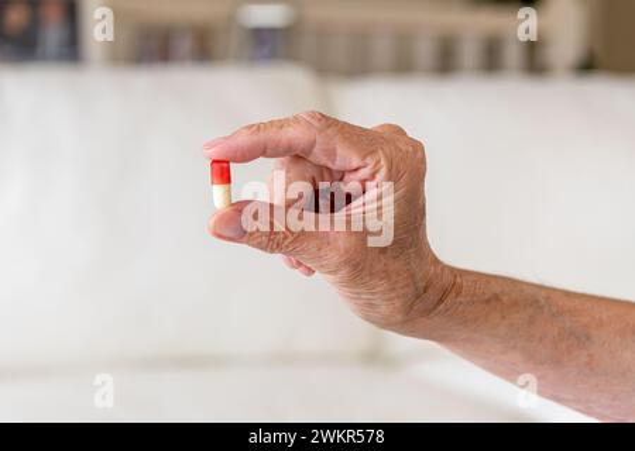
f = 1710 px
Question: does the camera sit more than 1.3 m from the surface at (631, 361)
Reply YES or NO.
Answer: NO

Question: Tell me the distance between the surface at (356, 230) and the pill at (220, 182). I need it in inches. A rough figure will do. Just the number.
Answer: 3

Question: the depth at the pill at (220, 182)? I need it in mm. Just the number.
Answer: 674

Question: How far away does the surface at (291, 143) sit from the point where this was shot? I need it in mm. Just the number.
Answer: 687

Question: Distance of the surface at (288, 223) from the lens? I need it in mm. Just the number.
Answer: 688

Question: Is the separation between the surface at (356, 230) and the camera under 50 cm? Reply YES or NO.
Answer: NO

